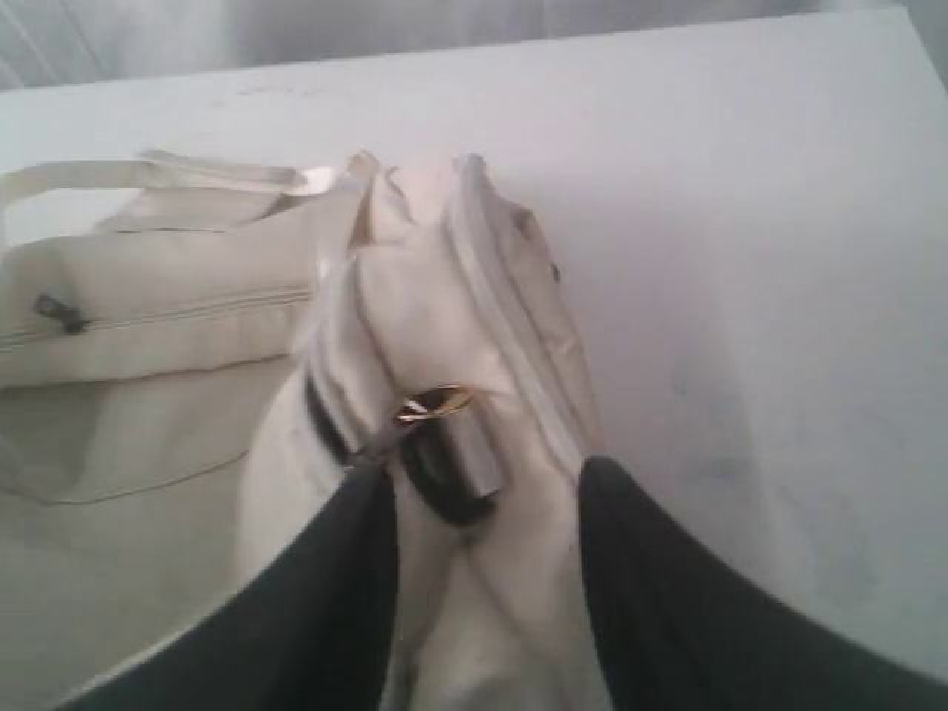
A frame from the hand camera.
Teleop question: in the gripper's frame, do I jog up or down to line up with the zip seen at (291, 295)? down
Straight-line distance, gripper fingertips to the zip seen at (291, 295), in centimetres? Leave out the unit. 31
